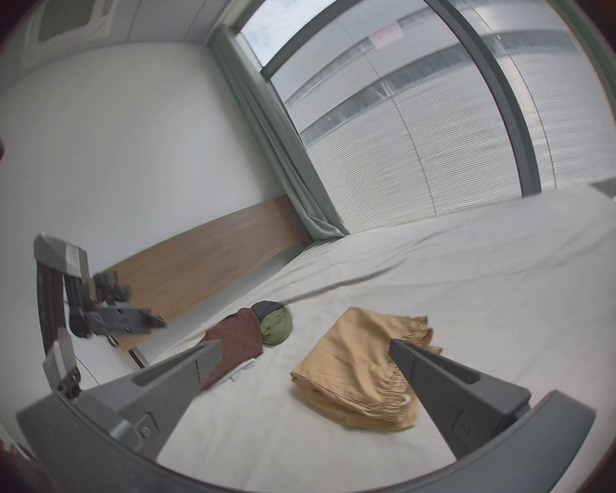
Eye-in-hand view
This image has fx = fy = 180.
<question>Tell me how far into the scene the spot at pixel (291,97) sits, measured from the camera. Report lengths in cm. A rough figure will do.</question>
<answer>123 centimeters</answer>
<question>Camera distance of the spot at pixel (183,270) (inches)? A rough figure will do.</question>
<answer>33 inches</answer>
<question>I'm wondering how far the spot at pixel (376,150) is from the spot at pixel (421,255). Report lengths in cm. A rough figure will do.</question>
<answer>80 centimeters</answer>
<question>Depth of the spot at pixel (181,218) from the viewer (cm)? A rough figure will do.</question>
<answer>91 centimeters</answer>
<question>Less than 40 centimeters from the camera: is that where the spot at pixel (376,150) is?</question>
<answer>no</answer>
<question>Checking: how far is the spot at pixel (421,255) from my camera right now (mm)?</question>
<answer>604 millimeters</answer>
